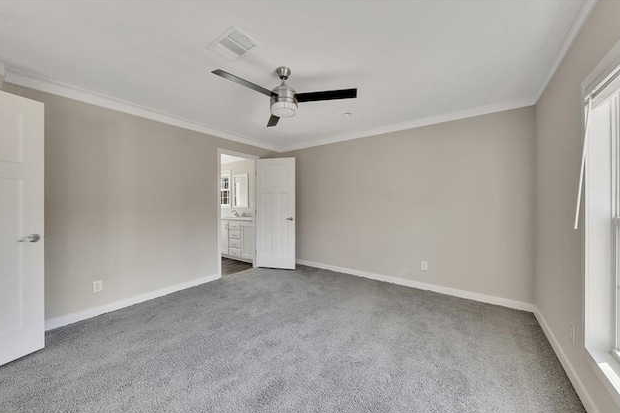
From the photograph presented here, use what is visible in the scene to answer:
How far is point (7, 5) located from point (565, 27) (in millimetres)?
3521

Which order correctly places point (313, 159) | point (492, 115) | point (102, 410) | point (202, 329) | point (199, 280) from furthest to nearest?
1. point (313, 159)
2. point (199, 280)
3. point (492, 115)
4. point (202, 329)
5. point (102, 410)

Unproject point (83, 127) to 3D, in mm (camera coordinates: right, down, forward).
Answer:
(-2383, -831, 2524)

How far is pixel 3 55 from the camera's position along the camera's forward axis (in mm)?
1900

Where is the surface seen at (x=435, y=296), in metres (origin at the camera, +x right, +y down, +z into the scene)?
(1.60, 1.15, 3.10)

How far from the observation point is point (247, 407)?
141cm

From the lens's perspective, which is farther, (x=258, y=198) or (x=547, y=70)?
(x=258, y=198)

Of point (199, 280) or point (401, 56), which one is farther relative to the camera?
point (199, 280)

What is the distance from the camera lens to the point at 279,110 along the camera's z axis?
7.03ft

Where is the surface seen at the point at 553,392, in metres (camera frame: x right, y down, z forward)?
(1.53, 1.17, 1.53)

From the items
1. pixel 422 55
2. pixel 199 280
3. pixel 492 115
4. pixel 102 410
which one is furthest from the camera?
pixel 199 280

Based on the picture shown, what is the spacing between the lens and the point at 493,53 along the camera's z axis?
1910 mm

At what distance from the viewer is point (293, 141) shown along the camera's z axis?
449 centimetres

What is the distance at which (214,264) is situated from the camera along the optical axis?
378 cm

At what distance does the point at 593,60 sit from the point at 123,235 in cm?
423

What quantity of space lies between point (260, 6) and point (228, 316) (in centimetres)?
266

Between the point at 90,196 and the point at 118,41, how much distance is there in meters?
1.68

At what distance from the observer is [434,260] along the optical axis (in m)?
3.29

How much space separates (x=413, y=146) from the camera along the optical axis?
11.3 feet

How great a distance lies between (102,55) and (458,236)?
13.4ft

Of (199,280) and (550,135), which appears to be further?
(199,280)

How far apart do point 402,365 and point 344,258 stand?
238cm

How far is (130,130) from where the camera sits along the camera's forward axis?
9.42ft
